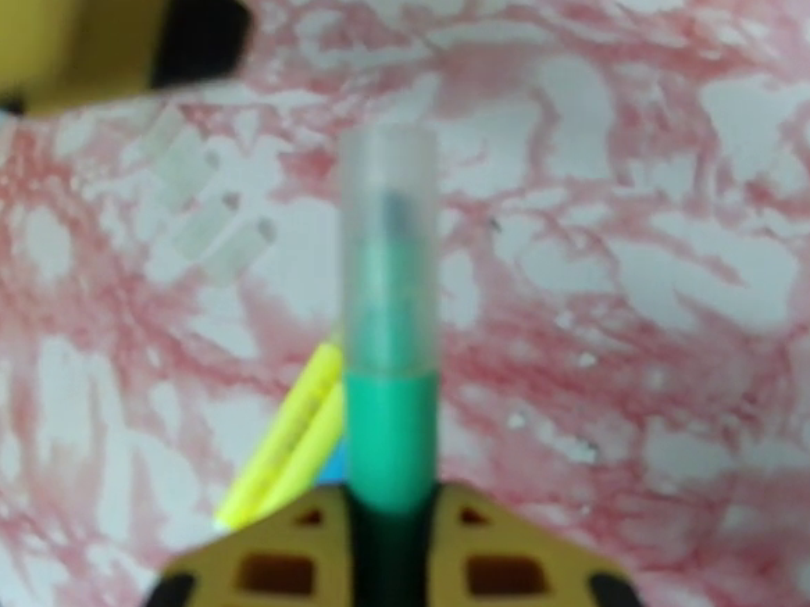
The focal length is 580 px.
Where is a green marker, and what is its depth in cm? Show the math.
Position in the image: (389, 163)
Edges: (346, 403), (437, 402)
Apparent size = sqrt((437 - 346)^2 + (403 - 402)^2) = 91 px
Real size ≈ 1.3 cm
Depth = focal length * real size / apparent size = 580 * 1.3 / 91 = 8.3 cm
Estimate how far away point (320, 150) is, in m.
0.306
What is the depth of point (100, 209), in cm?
34.3
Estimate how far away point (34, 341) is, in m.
0.312
